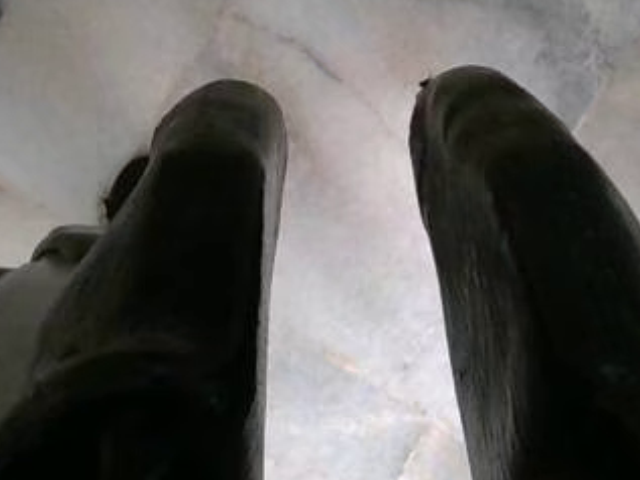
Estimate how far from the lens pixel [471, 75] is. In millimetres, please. Estimated at 93 millimetres.
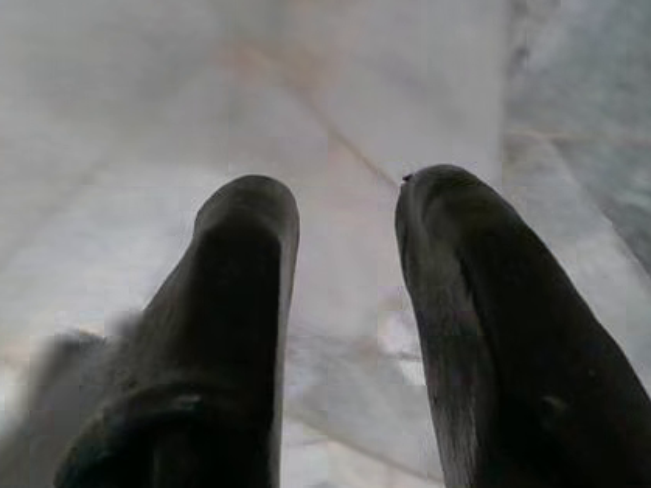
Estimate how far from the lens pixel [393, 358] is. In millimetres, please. Estimated at 699 millimetres.
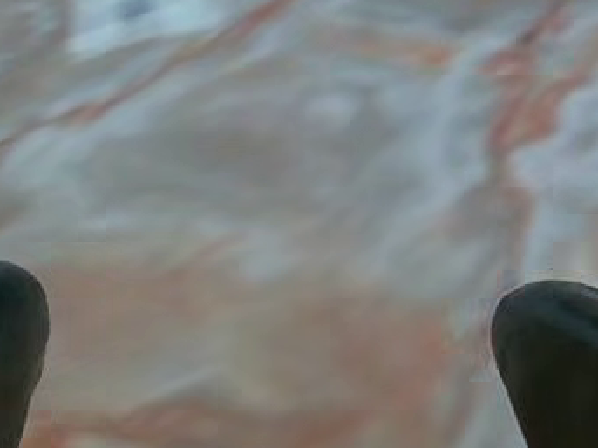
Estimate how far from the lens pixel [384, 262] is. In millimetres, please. Estimated at 276 millimetres.
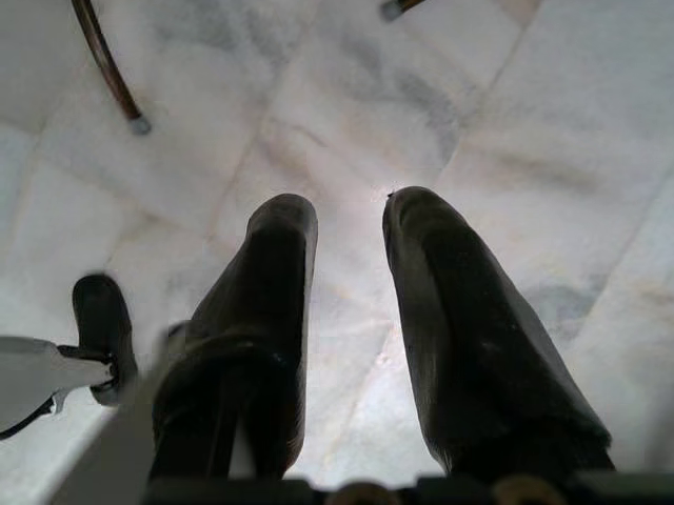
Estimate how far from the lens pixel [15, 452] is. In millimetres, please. Estimated at 636 millimetres.
